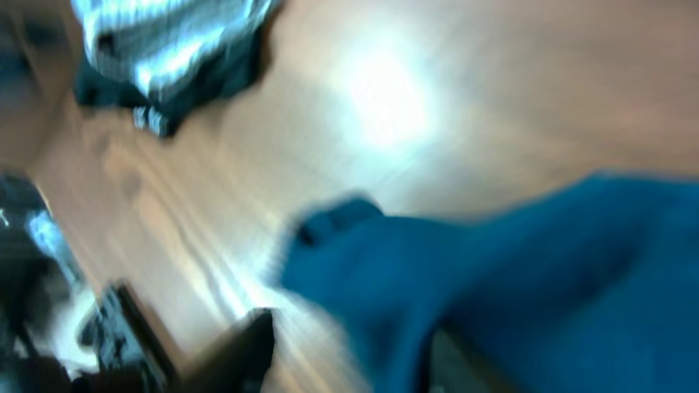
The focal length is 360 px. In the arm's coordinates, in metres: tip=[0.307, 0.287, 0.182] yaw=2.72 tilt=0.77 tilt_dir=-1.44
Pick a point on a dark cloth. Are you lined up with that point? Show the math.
Dark cloth: at (613, 329)
Spot straight below the gripper: (466, 290)
Error right in the image ≈ 0.084 m
Error up in the image ≈ -0.018 m
Image right, in the arm's axes = (cos(yaw), sin(yaw)) = (cos(2.72), sin(2.72)) = (-0.912, 0.409)
Image up, in the arm's axes = (-sin(yaw), cos(yaw)) = (-0.409, -0.912)
Move = error right × image right + error up × image up = 0.084 × (-0.912, 0.409) + (-0.018) × (-0.409, -0.912) = (-0.069, 0.051) m
Goal = tip + move = (0.307, 0.287) + (-0.069, 0.051) = (0.238, 0.338) m
Distance to move = √((-0.069)² + 0.051²) = 0.086 m
Lined up (within 0.02 m)? 0.086 ≥ 0.02, so no
